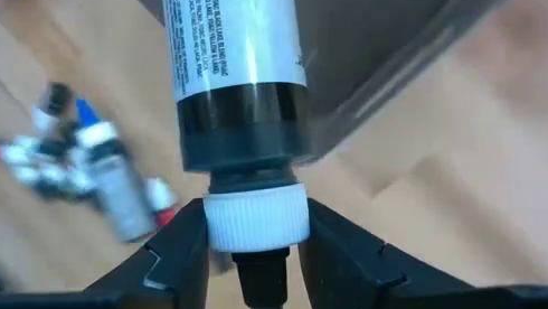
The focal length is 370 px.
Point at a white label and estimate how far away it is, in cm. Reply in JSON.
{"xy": [229, 6], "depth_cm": 8.9}
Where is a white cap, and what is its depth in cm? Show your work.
Position in the image: (258, 221)
Opposite edges: (254, 190), (261, 251)
Span in pixels = √((261 − 254)² + (251 − 190)²) = 61 px
True span ≈ 1.4 cm
Depth = focal length × true span ÷ span in pixels = 370 × 1.4 ÷ 61 = 8.5 cm
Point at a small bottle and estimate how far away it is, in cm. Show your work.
Position in the image: (112, 172)
Opposite edges: (91, 177), (129, 160)
Span in pixels = √((129 − 91)² + (177 − 160)²) = 42 px
True span ≈ 3.6 cm
Depth = focal length × true span ÷ span in pixels = 370 × 3.6 ÷ 42 = 31.7 cm
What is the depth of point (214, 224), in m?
0.089
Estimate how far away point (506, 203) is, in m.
0.211
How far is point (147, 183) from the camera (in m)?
0.306
